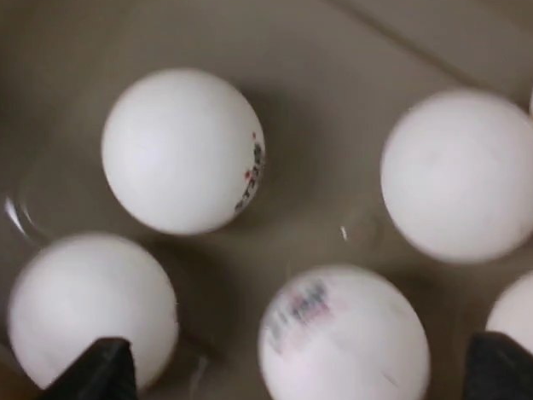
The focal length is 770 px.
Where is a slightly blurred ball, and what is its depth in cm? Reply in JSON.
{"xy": [342, 354], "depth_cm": 17.1}
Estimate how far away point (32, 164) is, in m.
0.219
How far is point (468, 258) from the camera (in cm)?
18.3
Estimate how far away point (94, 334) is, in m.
0.175
